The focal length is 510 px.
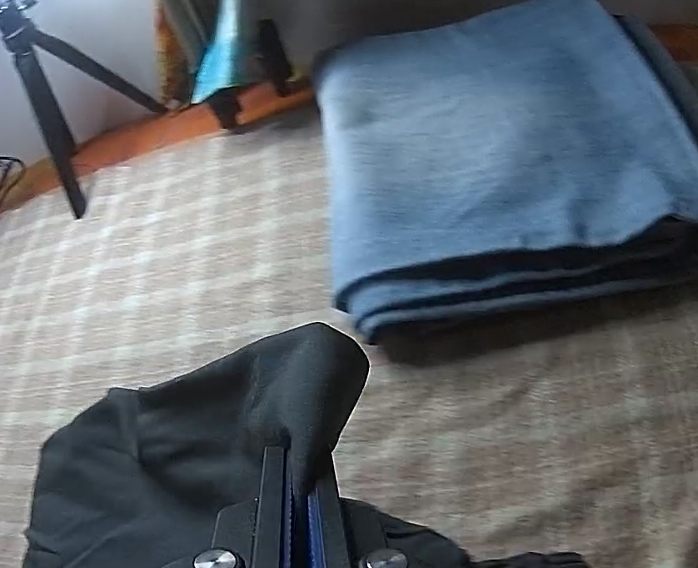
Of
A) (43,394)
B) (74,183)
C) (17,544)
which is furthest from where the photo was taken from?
(74,183)

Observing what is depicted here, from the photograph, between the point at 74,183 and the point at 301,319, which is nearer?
the point at 301,319

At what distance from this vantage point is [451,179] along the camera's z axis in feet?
0.92

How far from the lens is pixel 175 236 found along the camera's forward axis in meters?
0.35

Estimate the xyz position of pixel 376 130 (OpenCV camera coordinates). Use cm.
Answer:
(1.9, -9.6, 31.4)

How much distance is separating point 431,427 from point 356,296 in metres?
0.07

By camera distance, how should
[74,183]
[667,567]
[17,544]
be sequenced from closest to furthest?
[667,567] < [17,544] < [74,183]

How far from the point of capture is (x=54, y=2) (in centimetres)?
36.0

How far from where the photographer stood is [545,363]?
9.38 inches

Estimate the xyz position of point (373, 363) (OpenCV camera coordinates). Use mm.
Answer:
(13, 40, 259)

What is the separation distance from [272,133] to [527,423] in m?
0.29

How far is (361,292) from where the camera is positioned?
25.0 centimetres

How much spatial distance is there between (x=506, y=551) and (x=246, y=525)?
0.493 ft

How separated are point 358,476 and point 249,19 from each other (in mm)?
322

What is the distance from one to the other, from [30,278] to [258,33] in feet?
0.93

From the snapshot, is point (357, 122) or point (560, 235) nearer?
point (560, 235)

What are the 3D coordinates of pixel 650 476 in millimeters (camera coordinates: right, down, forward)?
(140, 83, 192)

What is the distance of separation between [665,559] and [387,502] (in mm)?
132

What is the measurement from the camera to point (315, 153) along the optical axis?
1.210 ft

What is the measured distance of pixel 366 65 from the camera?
1.182 feet

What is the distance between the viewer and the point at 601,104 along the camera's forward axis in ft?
0.94

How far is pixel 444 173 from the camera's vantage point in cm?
28.6

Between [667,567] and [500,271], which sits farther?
[500,271]
